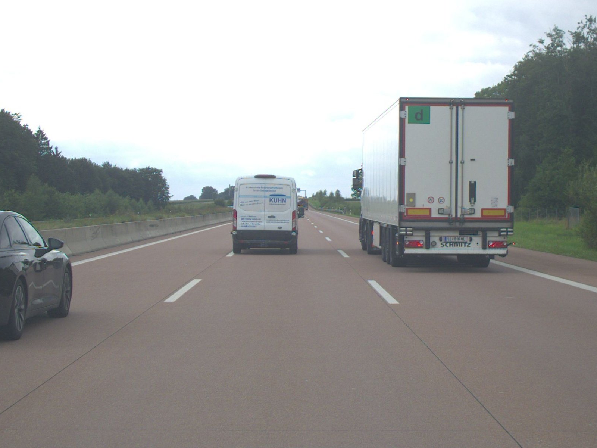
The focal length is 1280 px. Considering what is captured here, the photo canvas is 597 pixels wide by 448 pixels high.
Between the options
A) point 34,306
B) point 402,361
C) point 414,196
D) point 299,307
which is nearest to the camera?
point 402,361

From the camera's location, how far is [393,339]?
14.6 m

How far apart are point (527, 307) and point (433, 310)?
5.32ft

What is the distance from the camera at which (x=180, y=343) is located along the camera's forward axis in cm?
1409

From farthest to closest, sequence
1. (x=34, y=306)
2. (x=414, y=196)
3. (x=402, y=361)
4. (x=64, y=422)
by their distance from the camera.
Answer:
(x=414, y=196)
(x=34, y=306)
(x=402, y=361)
(x=64, y=422)

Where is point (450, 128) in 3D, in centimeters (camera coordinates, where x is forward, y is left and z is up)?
(2759, -327, 206)

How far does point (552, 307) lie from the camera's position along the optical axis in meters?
19.0

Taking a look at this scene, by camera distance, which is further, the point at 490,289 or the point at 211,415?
the point at 490,289

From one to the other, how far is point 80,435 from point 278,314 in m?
9.42

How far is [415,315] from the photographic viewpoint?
17778 mm

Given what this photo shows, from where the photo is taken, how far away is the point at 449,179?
2762cm

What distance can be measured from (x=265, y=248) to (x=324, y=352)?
24.5 meters

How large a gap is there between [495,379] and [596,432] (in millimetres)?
2637

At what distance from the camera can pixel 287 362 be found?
12.4 meters

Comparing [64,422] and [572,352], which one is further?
[572,352]

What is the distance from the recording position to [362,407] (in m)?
9.78

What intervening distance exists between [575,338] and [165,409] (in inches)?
266

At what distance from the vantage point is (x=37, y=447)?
318 inches

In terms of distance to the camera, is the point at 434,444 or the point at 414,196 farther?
the point at 414,196

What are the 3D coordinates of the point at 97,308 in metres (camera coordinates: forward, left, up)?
(18.58, 2.92, -1.22)

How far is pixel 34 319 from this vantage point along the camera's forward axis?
14.7 m

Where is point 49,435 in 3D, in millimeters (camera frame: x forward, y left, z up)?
(8534, 1662, -1396)

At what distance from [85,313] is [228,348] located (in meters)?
4.72
